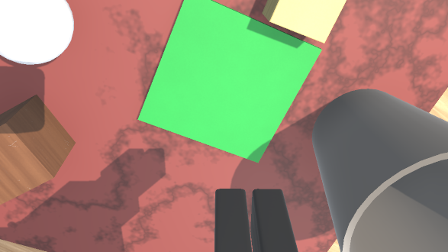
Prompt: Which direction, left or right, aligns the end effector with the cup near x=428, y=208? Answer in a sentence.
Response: Measured against the claw, the cup near x=428, y=208 lies right.

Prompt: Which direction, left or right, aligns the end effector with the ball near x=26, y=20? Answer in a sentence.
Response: Measured against the claw, the ball near x=26, y=20 lies left.

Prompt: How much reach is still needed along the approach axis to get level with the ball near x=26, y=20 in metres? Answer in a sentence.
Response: The forward offset of the ball near x=26, y=20 from the gripper's fingertips along the approach axis is 0.067 m.

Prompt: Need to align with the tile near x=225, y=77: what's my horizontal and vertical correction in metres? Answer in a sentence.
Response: You point straight at the tile near x=225, y=77 after moving 0.005 m to the left and 0.009 m up.

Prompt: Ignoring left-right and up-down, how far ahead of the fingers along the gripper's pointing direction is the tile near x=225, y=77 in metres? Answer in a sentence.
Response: Projected onto the approach axis, the distance from the fingertips to the tile near x=225, y=77 comes to 0.109 m.

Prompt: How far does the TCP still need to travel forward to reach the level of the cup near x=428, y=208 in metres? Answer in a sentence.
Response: Moving straight along its axis, the tool tip reaches the level of the cup near x=428, y=208 after 0.069 m.

